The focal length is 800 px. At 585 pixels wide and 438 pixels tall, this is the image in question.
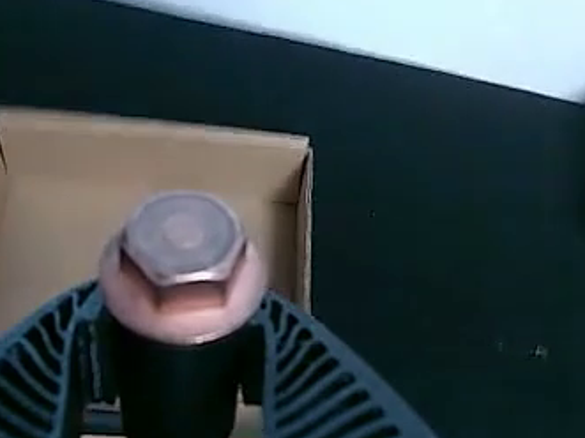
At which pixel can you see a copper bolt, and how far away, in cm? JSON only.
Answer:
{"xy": [181, 264], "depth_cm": 10.5}

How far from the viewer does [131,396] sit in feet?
0.40

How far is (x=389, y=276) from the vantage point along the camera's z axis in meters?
0.39

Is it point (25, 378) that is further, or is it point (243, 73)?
point (243, 73)

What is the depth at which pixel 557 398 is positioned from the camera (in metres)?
0.36

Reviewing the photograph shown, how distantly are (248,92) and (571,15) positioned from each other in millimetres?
168

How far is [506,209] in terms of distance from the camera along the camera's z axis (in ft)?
1.37

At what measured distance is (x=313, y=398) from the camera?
10.3 cm

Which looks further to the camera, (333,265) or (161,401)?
(333,265)

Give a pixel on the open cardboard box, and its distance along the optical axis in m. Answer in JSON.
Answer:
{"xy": [20, 264], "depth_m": 0.361}

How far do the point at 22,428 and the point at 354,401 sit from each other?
4.0cm

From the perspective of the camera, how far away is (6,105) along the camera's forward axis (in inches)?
16.39

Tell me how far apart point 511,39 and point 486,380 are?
7.15 inches

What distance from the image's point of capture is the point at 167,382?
117mm

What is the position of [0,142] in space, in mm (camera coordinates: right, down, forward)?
(-135, -35, 360)

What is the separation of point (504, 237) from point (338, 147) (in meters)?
0.09

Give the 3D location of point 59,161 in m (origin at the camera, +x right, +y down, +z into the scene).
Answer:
(-0.113, -0.028, 0.379)

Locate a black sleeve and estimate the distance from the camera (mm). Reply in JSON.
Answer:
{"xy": [174, 396], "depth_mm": 119}

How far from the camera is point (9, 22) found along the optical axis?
1.472 ft
